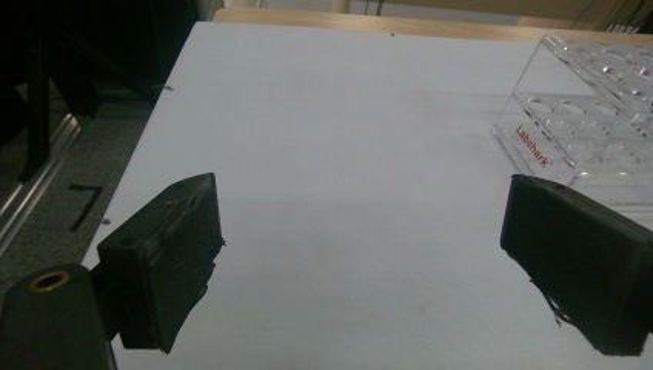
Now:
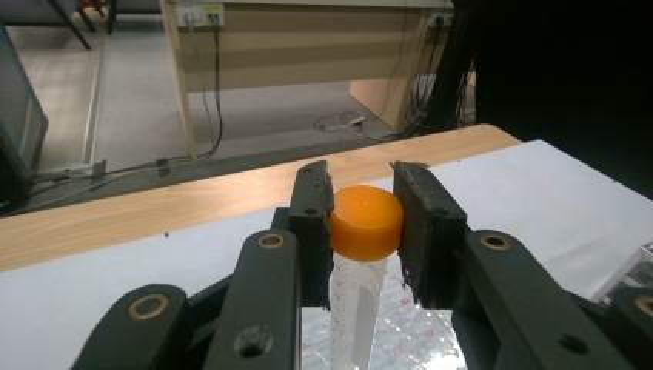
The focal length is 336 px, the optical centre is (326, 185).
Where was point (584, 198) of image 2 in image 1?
out of view
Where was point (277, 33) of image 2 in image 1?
out of view
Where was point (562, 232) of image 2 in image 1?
out of view
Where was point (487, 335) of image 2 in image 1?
on the gripper
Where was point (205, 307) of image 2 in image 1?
on the gripper
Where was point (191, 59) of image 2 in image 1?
out of view
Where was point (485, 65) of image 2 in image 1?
out of view
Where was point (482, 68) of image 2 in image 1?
out of view
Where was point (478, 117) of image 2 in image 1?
out of view
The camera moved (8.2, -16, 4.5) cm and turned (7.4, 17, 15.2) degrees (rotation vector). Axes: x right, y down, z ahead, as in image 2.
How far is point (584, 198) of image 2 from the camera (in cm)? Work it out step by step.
Match in image 1: out of view, so can't triangulate
Depth by eye ~ 44.8 cm
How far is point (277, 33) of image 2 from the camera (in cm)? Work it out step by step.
Match in image 1: out of view, so can't triangulate
Depth by eye ~ 140.5 cm
